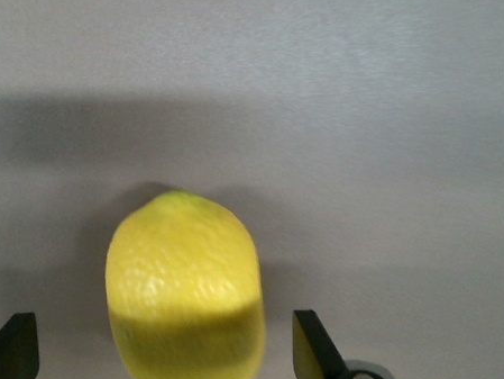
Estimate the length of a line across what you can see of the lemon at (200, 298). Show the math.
Actual size ≈ 5.3 cm
Opposite edges: (108, 307), (260, 293)
Apparent size = √((260 − 108)² + (307 − 293)²) = 153 px
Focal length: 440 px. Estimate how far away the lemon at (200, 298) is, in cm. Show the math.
Distance from the camera = focal length × actual size / apparent size = 440 × 5.3 / 153 = 15.2 cm
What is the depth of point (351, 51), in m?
0.174
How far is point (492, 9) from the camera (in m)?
0.171
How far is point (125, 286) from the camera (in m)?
0.145
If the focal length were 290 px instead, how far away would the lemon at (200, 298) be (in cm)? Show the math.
Distance from the camera = focal length × actual size / apparent size = 290 × 5.3 / 153 = 10.0 cm
